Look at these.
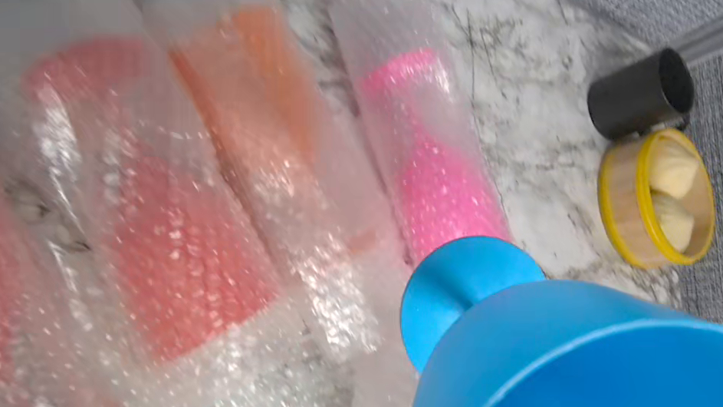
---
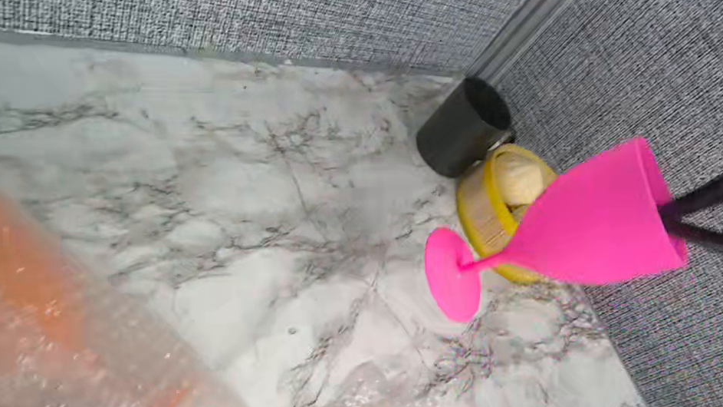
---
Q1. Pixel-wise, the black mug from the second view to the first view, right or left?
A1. right

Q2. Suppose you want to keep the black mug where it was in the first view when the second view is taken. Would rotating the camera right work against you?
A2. yes

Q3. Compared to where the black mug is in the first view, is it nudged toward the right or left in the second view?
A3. left

